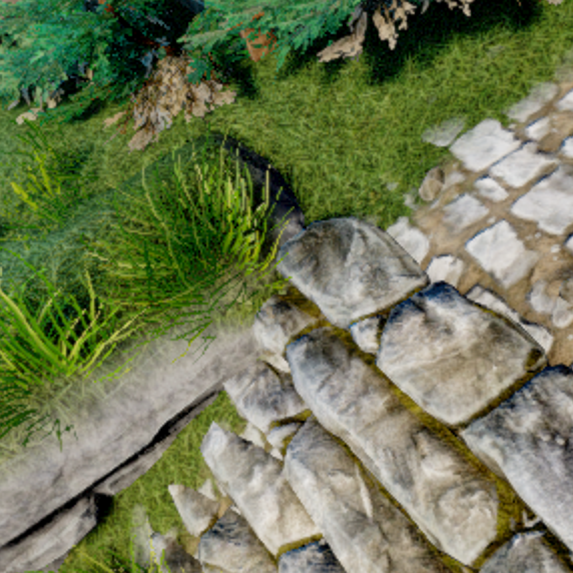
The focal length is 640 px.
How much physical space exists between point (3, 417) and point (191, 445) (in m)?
1.08

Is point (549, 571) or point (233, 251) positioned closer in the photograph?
point (549, 571)

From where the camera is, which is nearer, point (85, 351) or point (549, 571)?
point (549, 571)

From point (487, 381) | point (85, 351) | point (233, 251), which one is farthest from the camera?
point (233, 251)

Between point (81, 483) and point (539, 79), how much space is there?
322cm

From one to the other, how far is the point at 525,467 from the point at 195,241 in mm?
1880

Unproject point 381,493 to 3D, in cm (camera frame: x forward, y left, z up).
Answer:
(278, -42, -91)

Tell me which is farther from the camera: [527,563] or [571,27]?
[571,27]

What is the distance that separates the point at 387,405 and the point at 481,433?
0.55m

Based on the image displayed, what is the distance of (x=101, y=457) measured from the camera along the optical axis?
3.39 meters

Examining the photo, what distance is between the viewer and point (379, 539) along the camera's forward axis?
2.64 meters

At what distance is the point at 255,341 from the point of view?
3543 millimetres

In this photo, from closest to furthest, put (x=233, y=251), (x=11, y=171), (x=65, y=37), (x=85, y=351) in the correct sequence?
(x=85, y=351) < (x=233, y=251) < (x=65, y=37) < (x=11, y=171)

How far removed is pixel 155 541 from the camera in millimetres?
3711

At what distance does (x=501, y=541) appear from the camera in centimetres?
229

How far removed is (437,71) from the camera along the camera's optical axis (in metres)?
3.84

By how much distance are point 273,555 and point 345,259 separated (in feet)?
5.09

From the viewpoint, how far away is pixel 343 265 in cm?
326

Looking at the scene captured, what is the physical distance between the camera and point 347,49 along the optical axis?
3.17 meters

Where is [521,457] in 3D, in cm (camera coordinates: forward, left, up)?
(223, -82, -60)

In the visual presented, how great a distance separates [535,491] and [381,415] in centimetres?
80

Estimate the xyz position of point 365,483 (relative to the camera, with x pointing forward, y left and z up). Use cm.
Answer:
(285, -35, -89)

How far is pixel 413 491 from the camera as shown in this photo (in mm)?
2505
